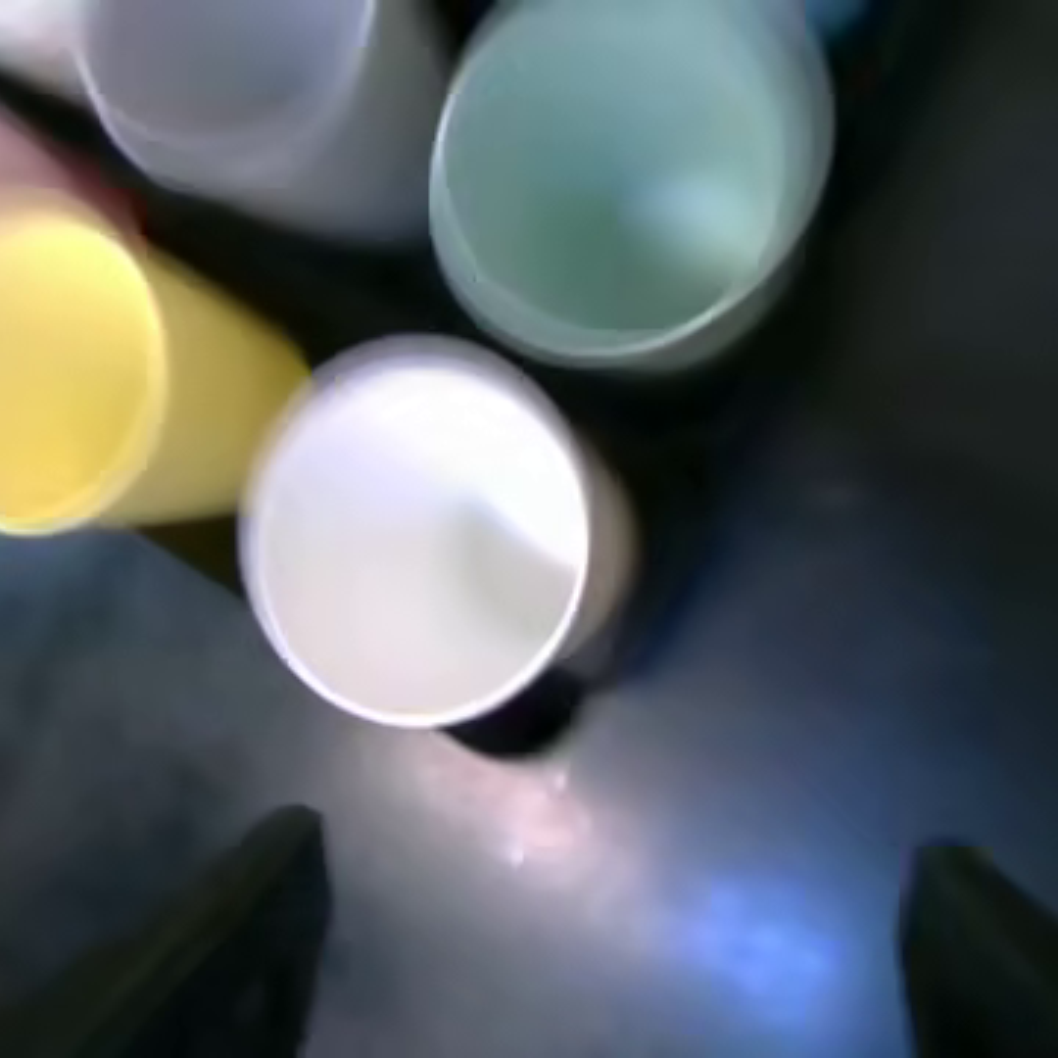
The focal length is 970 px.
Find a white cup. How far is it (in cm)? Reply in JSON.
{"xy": [415, 536], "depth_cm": 22.4}
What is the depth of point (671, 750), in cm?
27.2
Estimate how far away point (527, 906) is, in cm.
28.1
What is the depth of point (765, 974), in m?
0.265
